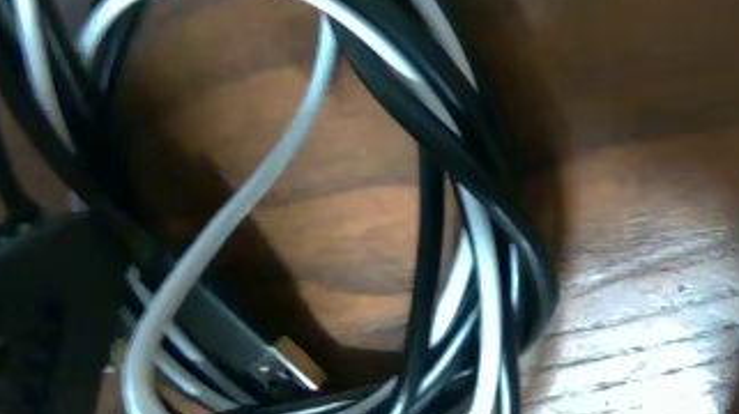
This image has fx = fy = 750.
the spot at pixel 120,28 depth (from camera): 150 millimeters
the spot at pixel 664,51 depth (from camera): 109 millimeters
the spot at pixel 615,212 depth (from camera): 118 millimeters
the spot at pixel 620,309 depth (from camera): 121 millimeters
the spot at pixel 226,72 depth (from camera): 151 millimeters
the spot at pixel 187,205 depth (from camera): 163 millimeters
